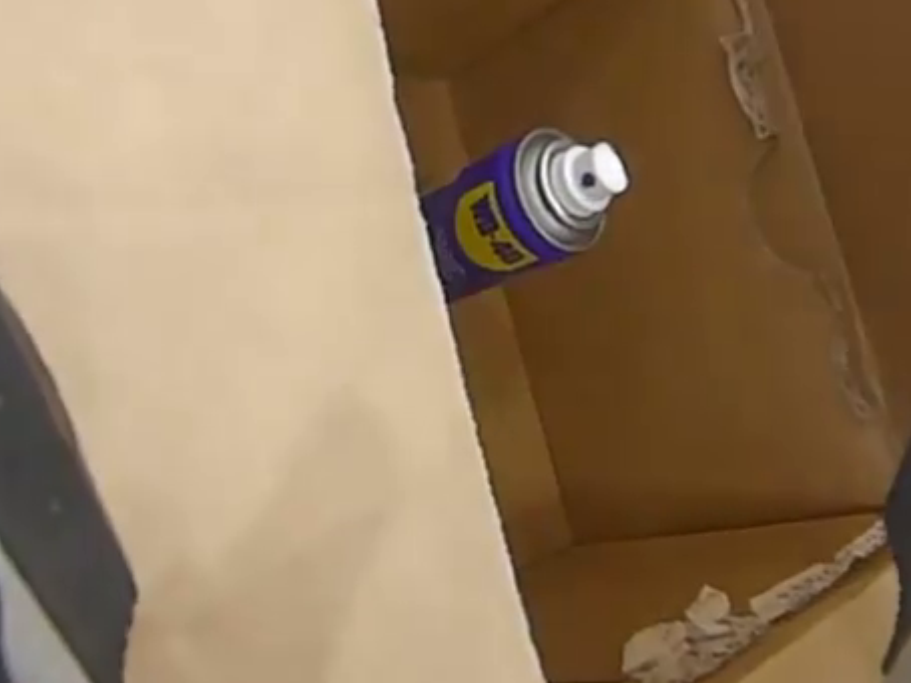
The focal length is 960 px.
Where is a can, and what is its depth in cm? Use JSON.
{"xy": [516, 219], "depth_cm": 31.6}
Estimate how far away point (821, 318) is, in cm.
32.8
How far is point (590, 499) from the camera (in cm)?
40.9
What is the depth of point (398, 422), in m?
0.185
